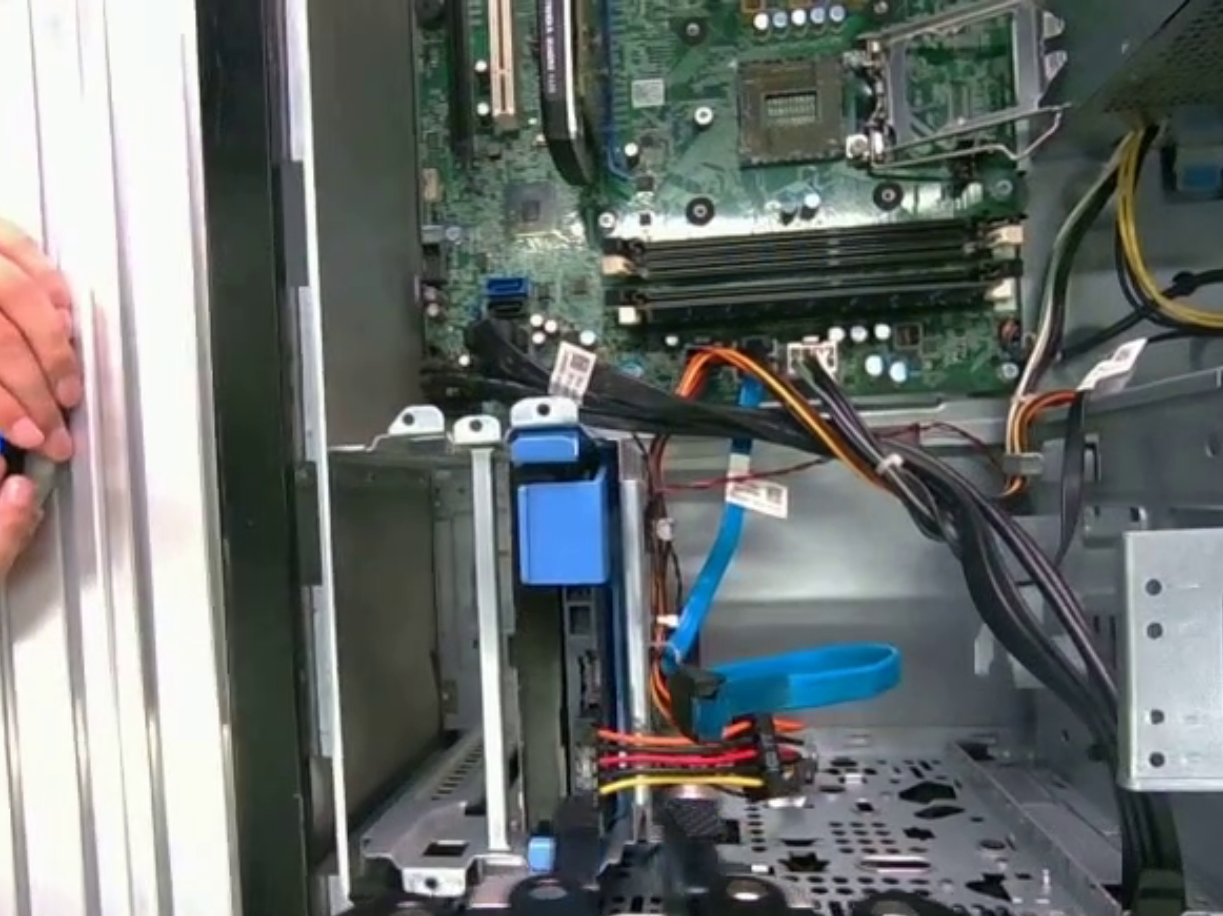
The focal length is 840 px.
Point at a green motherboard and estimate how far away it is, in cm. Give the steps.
Pixel: (731, 222)
Endpoints: (422, 197), (1024, 197)
Size in the image = 1024 - 422 = 602 px
True size ~ 24.6 cm
Distance from the camera = focal length * true size / size in the image = 840 * 24.6 / 602 = 34.3 cm
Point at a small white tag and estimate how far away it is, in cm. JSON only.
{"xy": [575, 363], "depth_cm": 28.2}
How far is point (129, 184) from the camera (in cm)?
40.7
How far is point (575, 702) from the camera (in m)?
0.22
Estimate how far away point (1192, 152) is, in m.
0.33
